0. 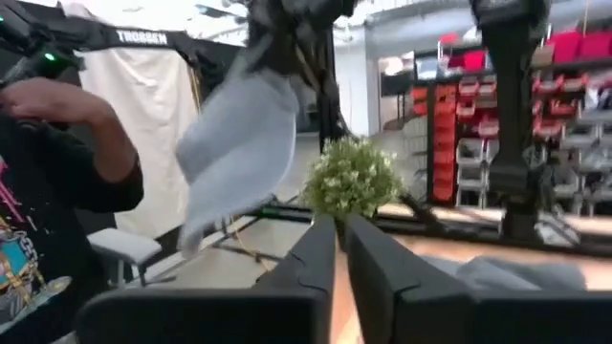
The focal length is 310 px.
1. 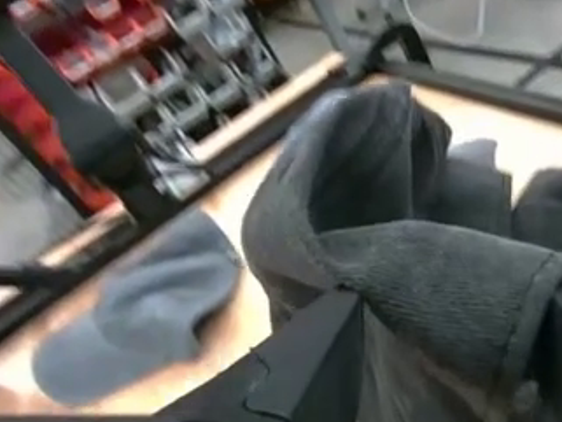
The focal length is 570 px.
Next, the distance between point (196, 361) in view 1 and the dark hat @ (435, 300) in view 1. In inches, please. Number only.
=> 18.1
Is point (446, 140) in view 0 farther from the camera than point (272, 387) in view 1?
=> Yes.
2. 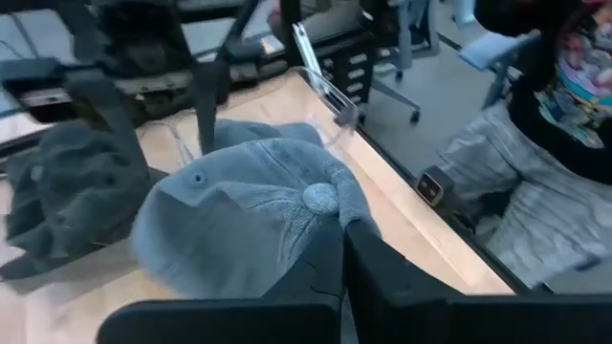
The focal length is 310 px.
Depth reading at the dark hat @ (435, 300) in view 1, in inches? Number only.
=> 3.7
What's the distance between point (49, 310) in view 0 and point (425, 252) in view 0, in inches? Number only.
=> 29.6
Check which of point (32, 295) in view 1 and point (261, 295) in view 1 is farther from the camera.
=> point (32, 295) in view 1
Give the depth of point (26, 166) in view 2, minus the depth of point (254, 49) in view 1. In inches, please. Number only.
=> -77.2
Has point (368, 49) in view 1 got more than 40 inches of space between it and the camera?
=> No.
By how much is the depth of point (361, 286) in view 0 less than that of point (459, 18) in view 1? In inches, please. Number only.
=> 115.8
